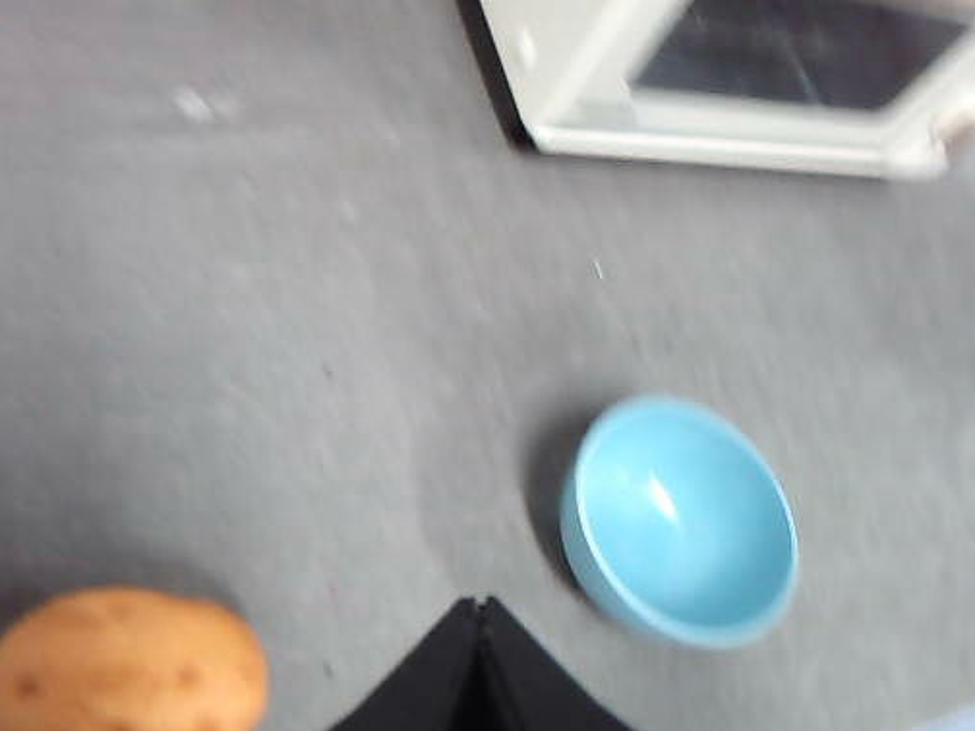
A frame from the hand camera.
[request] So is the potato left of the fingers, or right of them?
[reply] Left
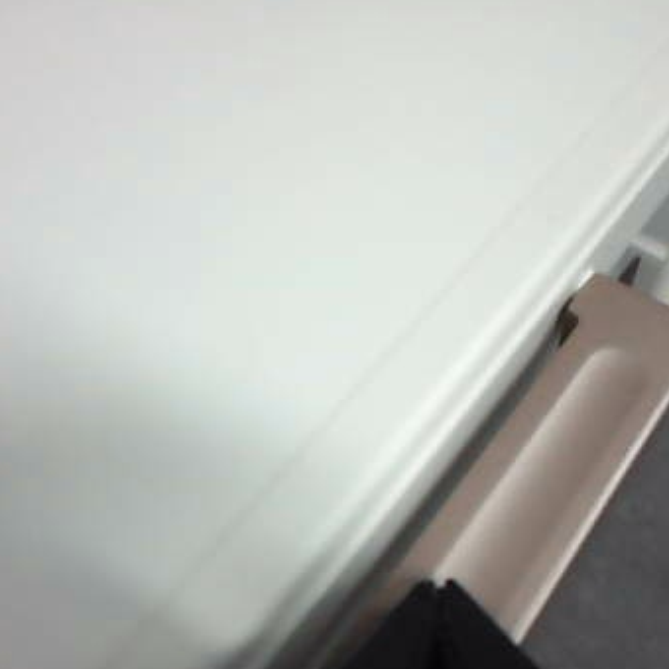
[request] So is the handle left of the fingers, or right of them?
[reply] Right
